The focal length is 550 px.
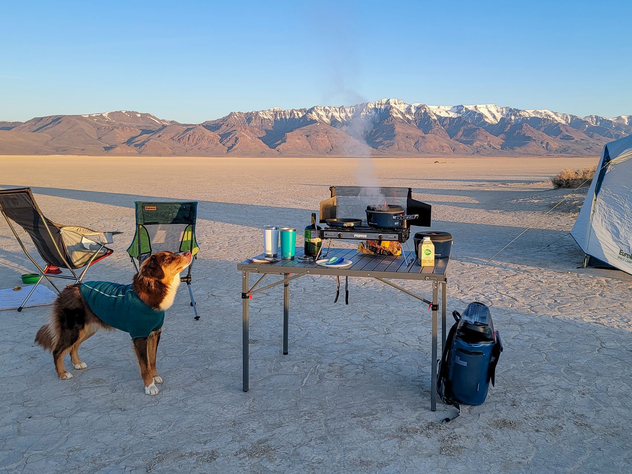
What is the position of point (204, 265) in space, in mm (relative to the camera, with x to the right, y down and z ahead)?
(-1651, 426, 8108)

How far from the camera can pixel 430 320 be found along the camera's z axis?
562 centimetres

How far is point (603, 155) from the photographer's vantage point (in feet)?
28.6

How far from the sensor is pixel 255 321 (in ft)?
18.3

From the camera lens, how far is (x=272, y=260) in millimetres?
4012

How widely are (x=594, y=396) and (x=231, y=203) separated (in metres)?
14.3

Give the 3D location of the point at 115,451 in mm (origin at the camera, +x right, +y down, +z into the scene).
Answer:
(-1162, 1244, 3173)

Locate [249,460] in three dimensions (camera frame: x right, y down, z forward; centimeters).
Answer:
(-38, 126, 310)

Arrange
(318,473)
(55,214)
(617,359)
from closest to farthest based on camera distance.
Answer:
(318,473) < (617,359) < (55,214)

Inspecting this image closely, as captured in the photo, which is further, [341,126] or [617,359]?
[341,126]

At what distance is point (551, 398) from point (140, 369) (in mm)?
2925

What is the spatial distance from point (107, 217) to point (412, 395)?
448 inches

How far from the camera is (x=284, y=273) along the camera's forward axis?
158 inches

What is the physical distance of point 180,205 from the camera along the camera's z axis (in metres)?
6.29

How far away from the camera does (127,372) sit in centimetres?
430

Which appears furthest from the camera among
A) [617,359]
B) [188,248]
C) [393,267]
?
[188,248]

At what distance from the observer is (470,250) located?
951 centimetres

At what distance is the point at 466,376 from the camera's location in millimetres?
3671

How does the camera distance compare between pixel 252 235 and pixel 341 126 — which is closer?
pixel 341 126

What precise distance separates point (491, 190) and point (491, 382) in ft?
70.5

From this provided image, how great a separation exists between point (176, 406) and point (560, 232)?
995 centimetres

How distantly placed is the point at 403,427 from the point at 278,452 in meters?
0.82

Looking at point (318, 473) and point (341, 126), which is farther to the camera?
point (341, 126)
